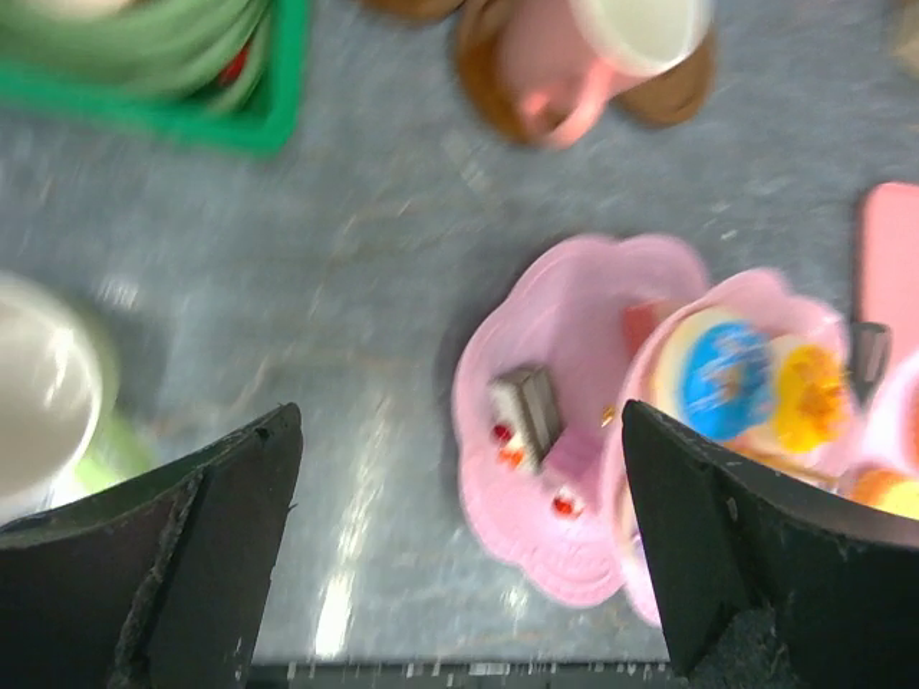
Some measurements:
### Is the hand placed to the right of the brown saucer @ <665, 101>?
no

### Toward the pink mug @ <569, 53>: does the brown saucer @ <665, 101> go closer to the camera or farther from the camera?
closer

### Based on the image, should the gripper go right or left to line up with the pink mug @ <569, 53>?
right

